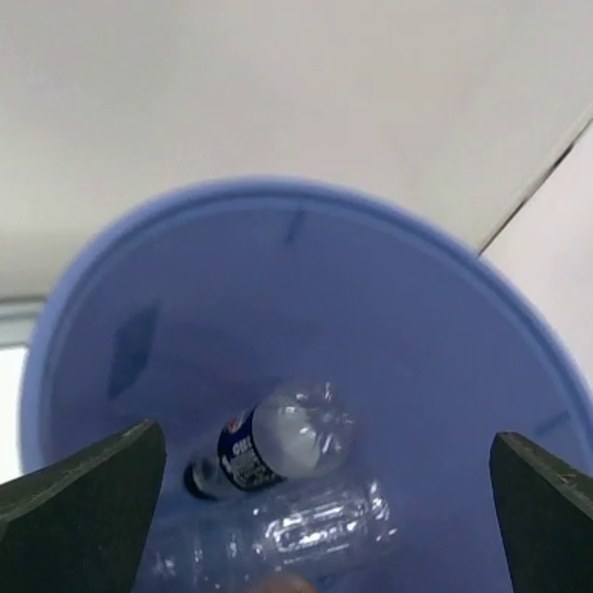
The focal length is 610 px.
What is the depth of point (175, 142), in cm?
42.7
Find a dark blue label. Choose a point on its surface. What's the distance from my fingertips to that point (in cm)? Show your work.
Where the fingertips would meet: at (324, 441), depth ≈ 14.9 cm
Dark blue label: at (241, 461), depth ≈ 40.4 cm
Forward = object depth − fingertip depth = 40.4 − 14.9 = 25.5 cm
Right of the fingertips ≈ -6.5 cm
Down from the fingertips ≈ 4.2 cm
Straight-line distance = √(forward² + right² + down²) = √(25.5² + (-6.5)² + 4.2²) = 26.6 cm
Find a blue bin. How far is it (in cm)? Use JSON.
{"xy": [228, 291], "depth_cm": 31.6}
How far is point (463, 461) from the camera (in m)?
0.341
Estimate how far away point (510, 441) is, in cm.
13.6
